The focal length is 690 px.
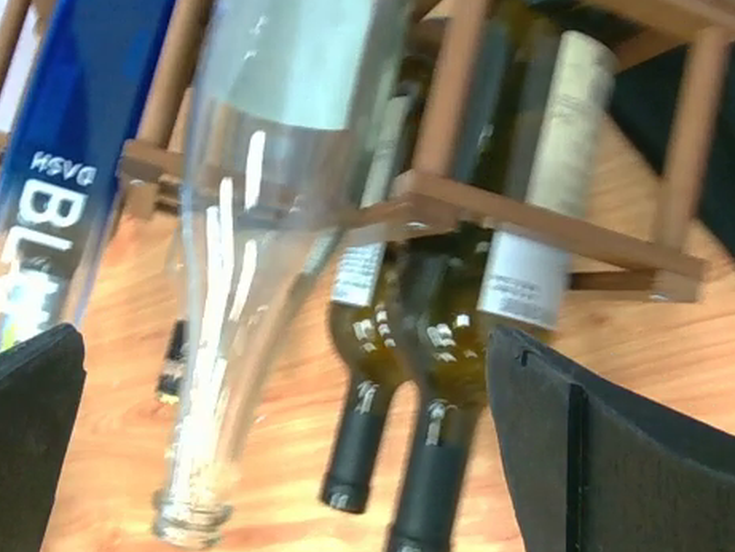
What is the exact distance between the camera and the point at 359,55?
28.6 centimetres

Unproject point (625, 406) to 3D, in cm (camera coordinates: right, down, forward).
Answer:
(3.6, 1.8, 10.1)

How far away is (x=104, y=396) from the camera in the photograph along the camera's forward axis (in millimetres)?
617

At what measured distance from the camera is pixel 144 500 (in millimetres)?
572

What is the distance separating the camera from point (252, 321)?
11.12 inches

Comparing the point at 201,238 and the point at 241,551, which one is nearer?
the point at 201,238

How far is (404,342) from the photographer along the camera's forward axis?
0.319 meters

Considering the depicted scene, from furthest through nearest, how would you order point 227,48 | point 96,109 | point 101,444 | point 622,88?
point 101,444 > point 622,88 > point 96,109 > point 227,48

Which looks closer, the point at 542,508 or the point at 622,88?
the point at 542,508

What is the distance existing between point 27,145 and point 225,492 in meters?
0.203

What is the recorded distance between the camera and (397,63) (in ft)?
0.974

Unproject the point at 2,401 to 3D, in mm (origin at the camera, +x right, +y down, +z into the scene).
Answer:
(-58, 20, 105)

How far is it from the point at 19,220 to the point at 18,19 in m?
0.148

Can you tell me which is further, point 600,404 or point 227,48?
point 227,48

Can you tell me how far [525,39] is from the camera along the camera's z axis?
299 mm

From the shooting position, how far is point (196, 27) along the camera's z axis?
1.083ft

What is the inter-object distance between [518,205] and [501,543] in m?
0.268

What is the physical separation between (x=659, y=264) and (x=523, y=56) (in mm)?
104

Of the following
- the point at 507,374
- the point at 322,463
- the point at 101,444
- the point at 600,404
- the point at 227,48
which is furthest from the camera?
the point at 101,444

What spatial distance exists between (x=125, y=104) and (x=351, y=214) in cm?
14.8

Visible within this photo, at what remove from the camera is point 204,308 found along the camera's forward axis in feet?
0.918

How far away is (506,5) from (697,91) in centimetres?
8.5

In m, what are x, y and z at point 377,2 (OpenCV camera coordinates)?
(0.004, -0.116, 0.287)
